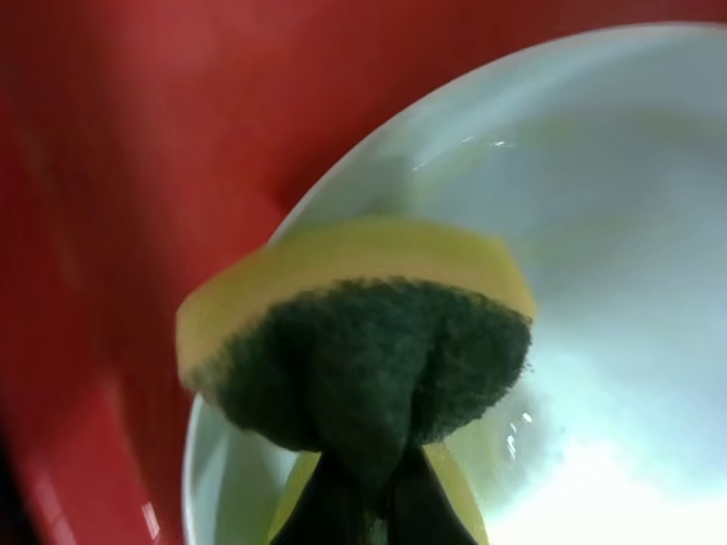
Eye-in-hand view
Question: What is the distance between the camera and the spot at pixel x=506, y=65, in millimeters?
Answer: 102 mm

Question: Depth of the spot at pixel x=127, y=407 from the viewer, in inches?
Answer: 4.5 in

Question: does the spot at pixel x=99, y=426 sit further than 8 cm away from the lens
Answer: yes

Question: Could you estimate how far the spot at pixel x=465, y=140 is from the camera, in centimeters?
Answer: 10.2 cm

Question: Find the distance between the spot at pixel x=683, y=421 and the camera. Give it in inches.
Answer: 4.8 in

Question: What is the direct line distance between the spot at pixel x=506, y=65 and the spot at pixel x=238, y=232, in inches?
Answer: 2.6 in

